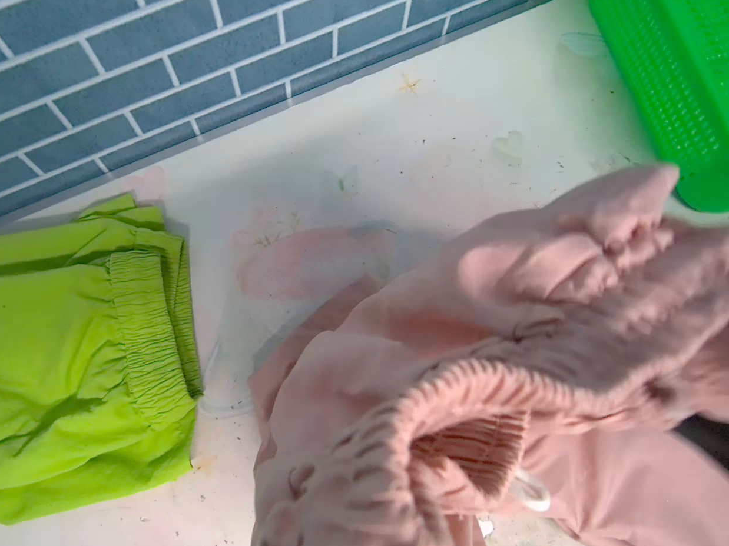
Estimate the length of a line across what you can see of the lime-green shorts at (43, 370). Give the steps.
True size ≈ 27.7 cm
Edges: (29, 231), (59, 511)
Size in the image = sqrt((59 - 29)^2 + (511 - 231)^2) = 282 px
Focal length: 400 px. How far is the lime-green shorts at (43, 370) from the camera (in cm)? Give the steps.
Distance = focal length * true size / size in the image = 400 * 27.7 / 282 = 39.3 cm
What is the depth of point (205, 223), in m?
0.45
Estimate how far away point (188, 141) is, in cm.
48.8
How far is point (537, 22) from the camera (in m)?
0.50
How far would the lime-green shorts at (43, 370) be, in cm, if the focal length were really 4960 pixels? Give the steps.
Distance = focal length * true size / size in the image = 4960 * 27.7 / 282 = 487.2 cm
